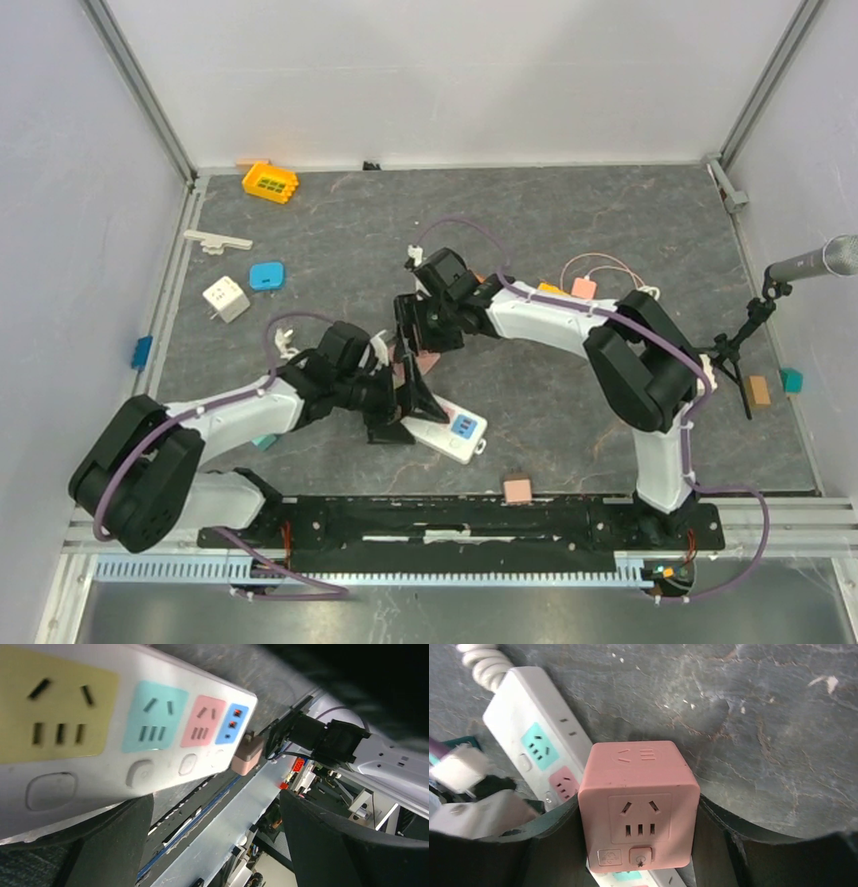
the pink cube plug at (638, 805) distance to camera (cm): 10.5
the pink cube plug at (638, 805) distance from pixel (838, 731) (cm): 11.4
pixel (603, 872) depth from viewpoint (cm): 11.8
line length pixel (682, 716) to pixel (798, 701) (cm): 6.7
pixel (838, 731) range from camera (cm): 11.7
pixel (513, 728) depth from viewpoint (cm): 19.2
